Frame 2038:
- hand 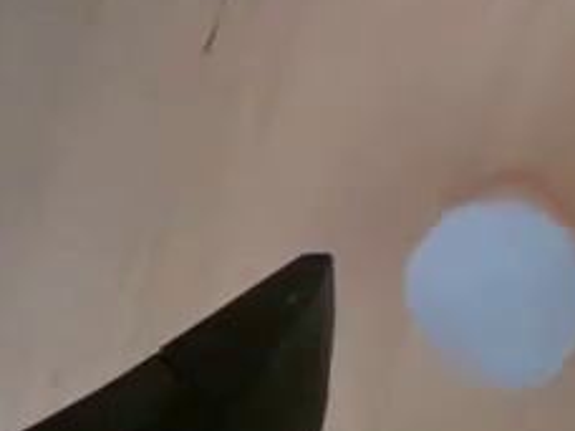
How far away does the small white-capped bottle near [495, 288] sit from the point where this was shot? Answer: 11.4 cm
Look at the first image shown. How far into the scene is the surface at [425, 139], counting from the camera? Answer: 17.6 cm
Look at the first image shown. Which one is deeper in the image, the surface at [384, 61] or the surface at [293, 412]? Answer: the surface at [384, 61]
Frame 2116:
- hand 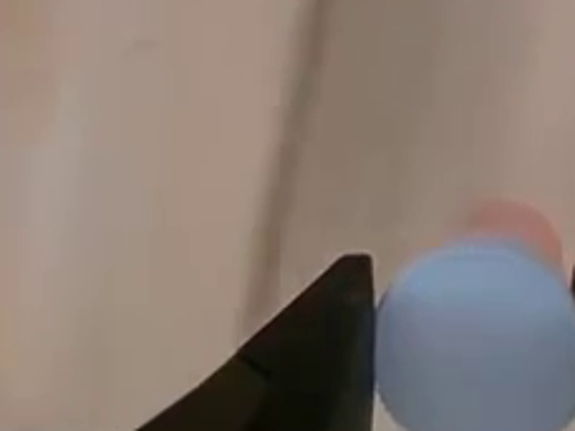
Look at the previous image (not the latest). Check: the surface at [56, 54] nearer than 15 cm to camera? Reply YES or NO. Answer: NO
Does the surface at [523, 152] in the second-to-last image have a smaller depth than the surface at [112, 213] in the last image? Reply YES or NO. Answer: YES
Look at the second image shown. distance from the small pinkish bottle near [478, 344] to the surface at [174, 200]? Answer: 10.7 cm
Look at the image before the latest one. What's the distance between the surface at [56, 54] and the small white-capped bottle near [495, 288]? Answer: 12.9 cm
